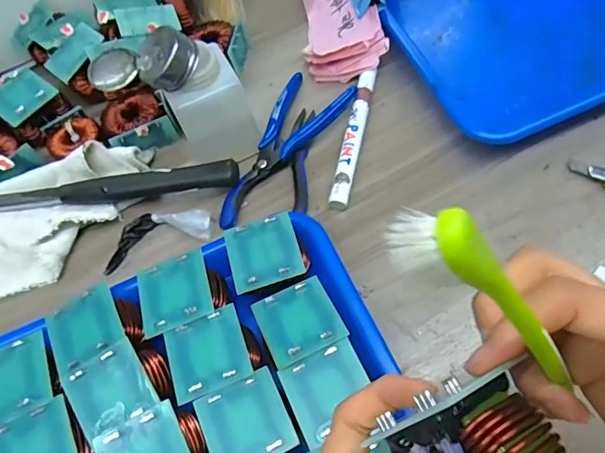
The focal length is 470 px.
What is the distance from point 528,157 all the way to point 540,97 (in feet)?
0.219

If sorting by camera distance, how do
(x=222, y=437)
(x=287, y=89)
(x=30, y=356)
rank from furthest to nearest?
(x=287, y=89) > (x=30, y=356) > (x=222, y=437)

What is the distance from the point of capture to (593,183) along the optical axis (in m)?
0.349

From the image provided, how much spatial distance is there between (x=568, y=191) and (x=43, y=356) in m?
0.379

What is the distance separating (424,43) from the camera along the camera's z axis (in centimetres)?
44.1

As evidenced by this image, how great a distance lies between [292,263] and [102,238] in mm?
174

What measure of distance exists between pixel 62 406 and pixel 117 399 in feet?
0.107

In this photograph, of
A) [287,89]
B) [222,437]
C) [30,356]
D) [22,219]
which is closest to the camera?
[222,437]

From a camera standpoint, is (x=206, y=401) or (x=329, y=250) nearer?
(x=206, y=401)

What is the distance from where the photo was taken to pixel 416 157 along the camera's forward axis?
384 millimetres

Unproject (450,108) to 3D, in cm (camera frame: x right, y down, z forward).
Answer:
(11.9, -9.5, 37.4)

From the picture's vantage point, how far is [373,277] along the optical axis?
339mm

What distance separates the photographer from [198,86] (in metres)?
0.335

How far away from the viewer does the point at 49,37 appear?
16.63 inches

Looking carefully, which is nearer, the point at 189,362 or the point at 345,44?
the point at 189,362

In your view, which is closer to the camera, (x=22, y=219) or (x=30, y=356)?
(x=30, y=356)

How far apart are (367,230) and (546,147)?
166 millimetres

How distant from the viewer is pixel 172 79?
1.053 ft

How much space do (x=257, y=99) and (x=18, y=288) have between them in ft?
0.790

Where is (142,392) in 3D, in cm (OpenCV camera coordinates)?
(-9.0, 9.4, 27.6)

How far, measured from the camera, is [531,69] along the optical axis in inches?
16.67

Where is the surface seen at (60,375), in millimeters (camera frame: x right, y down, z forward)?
(-141, 87, 291)

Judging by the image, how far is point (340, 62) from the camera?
1.397ft
